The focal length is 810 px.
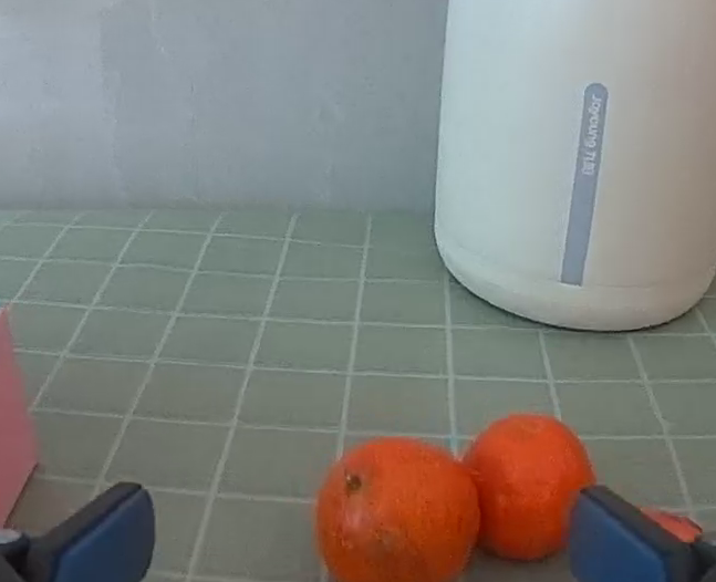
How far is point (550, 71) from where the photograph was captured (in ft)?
0.896

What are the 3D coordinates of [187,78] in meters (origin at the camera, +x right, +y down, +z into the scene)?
(-0.088, -0.110, 0.409)

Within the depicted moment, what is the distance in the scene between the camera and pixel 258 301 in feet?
1.099

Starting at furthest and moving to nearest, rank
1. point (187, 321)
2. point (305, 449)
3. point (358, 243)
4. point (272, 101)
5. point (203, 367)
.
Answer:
point (272, 101) → point (358, 243) → point (187, 321) → point (203, 367) → point (305, 449)

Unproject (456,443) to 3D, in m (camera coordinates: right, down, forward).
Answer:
(0.031, 0.049, 0.259)

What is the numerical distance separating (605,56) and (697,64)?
35 mm

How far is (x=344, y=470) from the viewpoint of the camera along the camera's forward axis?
197mm

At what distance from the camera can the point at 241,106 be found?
414mm

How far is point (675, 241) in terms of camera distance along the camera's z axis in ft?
0.972

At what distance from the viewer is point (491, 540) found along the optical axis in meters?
0.208

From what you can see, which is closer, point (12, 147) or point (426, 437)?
point (426, 437)

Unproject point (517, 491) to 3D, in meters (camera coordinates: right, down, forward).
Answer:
(0.040, 0.051, 0.202)

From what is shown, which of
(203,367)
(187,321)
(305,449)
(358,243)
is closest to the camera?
(305,449)

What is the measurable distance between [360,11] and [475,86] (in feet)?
0.383

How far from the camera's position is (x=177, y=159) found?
0.429 meters

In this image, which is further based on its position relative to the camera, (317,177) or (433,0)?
(317,177)

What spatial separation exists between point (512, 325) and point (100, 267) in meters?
0.181

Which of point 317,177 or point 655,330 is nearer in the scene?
point 655,330

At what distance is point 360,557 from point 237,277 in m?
0.187

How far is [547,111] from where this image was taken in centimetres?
27.9

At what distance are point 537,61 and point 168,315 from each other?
172mm

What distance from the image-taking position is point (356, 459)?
197mm

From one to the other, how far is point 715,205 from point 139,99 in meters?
0.287
